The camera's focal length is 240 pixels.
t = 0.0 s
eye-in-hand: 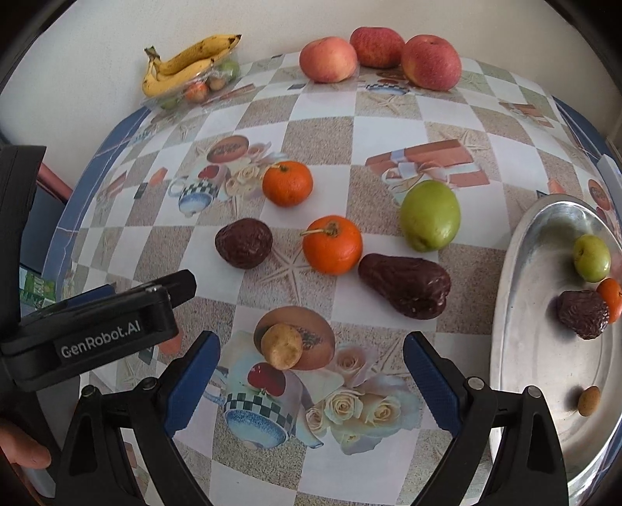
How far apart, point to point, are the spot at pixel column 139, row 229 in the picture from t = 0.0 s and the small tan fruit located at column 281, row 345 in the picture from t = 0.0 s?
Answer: 21.3 centimetres
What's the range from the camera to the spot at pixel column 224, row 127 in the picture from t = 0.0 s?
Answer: 23.2 centimetres
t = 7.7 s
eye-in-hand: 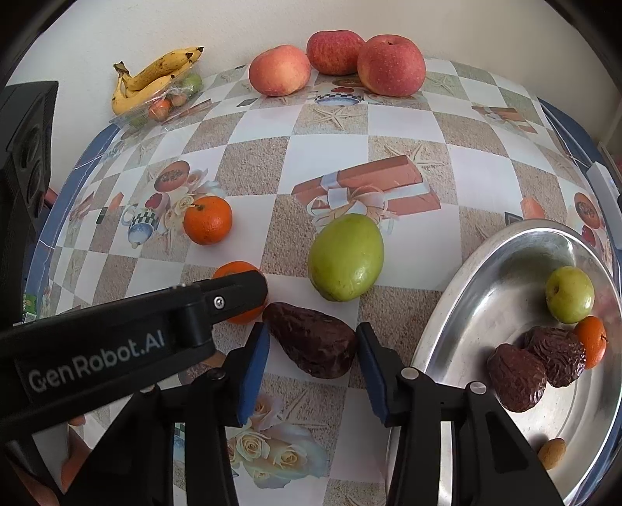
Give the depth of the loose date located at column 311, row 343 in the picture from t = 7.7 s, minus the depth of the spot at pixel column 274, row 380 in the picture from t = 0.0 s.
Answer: -3.0 centimetres
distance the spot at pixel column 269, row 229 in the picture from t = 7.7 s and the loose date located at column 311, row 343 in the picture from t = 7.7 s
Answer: 8.7 centimetres
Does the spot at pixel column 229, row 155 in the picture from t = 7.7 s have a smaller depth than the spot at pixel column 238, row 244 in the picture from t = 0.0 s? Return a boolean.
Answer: False
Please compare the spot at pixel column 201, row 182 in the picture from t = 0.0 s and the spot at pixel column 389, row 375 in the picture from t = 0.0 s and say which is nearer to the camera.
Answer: The spot at pixel column 389, row 375 in the picture from t = 0.0 s
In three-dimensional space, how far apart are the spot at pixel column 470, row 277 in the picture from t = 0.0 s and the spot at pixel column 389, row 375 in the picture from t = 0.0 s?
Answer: 8.1 centimetres
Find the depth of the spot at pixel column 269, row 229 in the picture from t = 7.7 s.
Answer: 16.0 centimetres
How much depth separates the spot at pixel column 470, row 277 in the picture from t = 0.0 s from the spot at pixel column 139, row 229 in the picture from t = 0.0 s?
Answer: 8.3 centimetres
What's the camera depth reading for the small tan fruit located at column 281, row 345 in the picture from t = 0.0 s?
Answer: 12.2 centimetres
